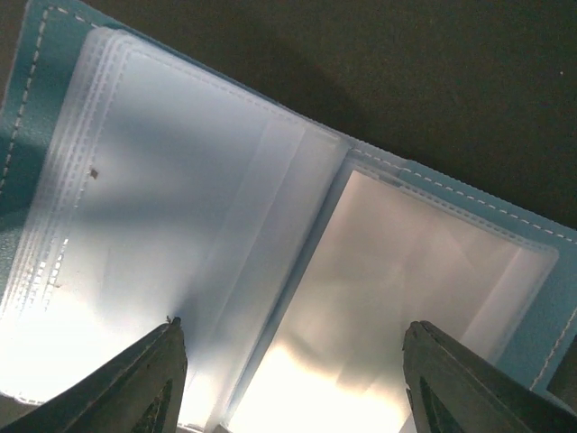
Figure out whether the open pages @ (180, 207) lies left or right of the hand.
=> left
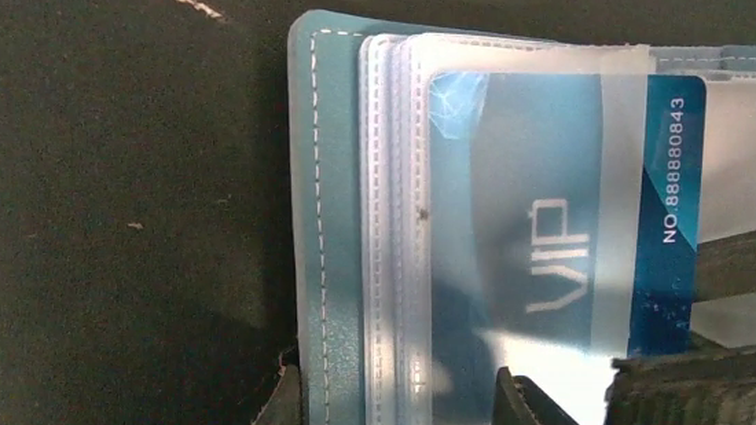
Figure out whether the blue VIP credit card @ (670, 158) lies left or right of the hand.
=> right
